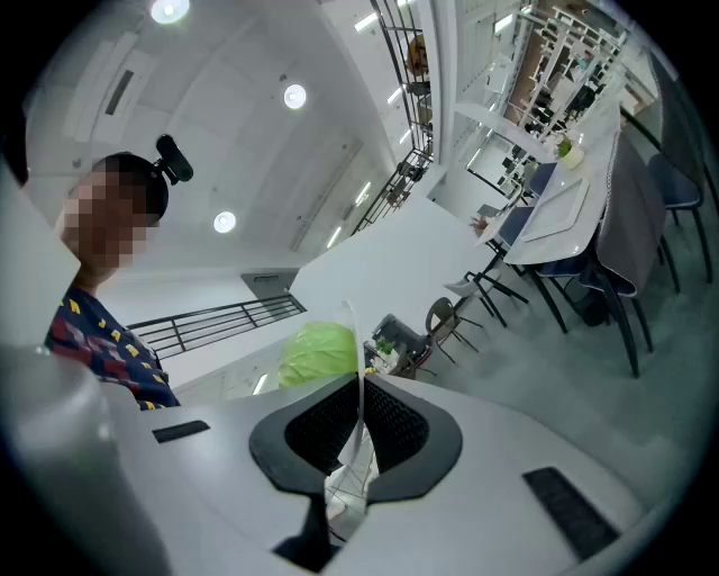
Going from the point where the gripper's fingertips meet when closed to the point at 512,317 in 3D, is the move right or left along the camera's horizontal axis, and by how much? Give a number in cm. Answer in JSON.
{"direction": "right", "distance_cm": 164.9}

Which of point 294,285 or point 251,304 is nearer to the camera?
point 251,304

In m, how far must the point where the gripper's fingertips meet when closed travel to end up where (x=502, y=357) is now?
1.841

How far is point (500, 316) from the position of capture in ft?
4.940

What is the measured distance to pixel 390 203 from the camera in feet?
16.696

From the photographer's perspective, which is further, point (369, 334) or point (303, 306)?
point (303, 306)

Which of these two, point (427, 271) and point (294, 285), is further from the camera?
point (294, 285)

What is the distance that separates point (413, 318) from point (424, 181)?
4.032 metres

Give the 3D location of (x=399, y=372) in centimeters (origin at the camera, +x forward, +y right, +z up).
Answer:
(182.3, 43.7, -94.9)

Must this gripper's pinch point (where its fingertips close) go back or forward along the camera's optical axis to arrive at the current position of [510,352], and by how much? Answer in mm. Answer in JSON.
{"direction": "forward", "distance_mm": 1088}

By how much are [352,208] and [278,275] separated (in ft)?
11.559

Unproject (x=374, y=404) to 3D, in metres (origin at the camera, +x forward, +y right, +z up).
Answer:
(0.087, 0.008, -0.066)

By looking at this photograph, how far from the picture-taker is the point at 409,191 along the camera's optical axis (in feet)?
15.981

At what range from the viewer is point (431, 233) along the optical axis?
3237 mm

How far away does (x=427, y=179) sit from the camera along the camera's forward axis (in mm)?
4332

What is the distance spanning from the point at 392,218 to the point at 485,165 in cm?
389.7

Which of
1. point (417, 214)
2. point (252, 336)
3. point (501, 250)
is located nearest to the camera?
point (501, 250)

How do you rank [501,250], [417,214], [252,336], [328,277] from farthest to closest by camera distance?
[328,277], [417,214], [252,336], [501,250]

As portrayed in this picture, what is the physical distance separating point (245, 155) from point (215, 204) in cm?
117.1

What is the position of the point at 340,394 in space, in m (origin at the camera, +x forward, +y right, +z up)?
(0.084, -0.011, -0.056)

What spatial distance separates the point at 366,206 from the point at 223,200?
4429 mm

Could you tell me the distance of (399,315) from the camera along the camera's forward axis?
11.153 feet

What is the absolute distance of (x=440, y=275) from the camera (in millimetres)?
3129

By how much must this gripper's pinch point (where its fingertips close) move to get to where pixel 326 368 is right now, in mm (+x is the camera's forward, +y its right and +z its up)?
(8, -18, -3)

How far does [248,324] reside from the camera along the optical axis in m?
3.072

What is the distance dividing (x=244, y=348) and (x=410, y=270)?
11.289ft

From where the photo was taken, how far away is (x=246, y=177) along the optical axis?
2817 millimetres
